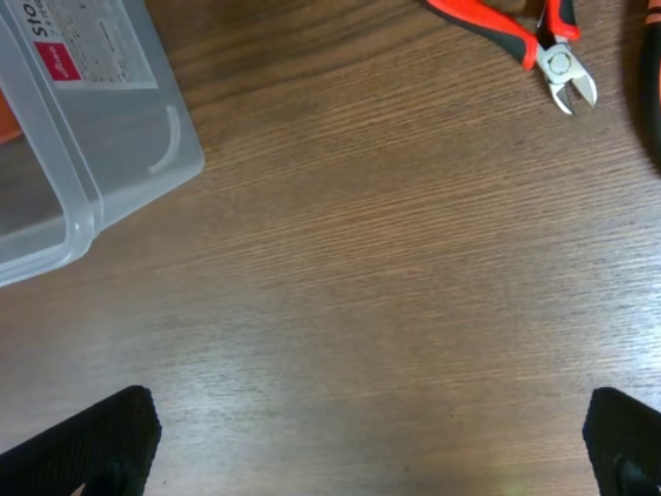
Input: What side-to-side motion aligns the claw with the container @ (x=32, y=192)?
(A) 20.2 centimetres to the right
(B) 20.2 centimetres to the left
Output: (B) 20.2 centimetres to the left
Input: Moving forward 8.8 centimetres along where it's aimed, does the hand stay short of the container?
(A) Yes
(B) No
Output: (A) Yes
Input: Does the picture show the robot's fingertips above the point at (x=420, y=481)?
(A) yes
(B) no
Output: (A) yes
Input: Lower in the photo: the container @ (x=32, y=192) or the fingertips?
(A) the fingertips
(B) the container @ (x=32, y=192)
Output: (A) the fingertips
